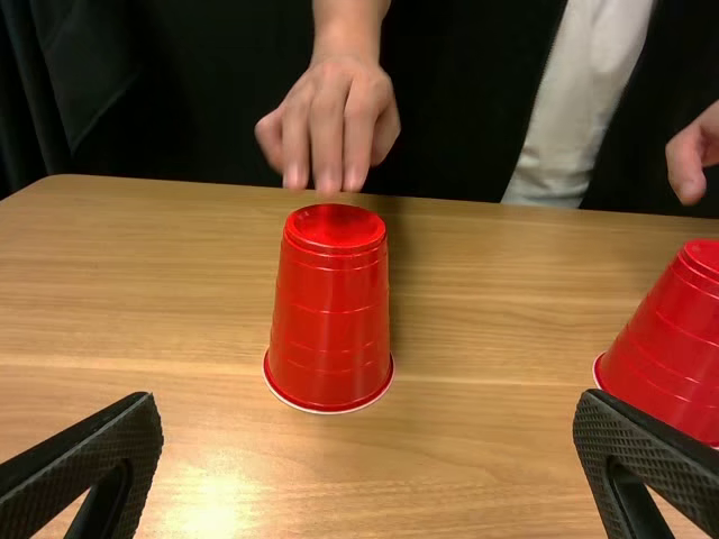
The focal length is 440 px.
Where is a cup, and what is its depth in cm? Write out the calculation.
Location: (328, 359)
Opposite edges: (328, 204), (328, 412)
Apparent span = 412 - 204 = 208 px
Physical span ≈ 13.2 cm
Distance from the camera = focal length · physical span / apparent span = 440 · 13.2 / 208 = 27.9 cm
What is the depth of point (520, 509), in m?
0.238
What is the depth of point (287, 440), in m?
0.264
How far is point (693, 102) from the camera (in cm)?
60.5
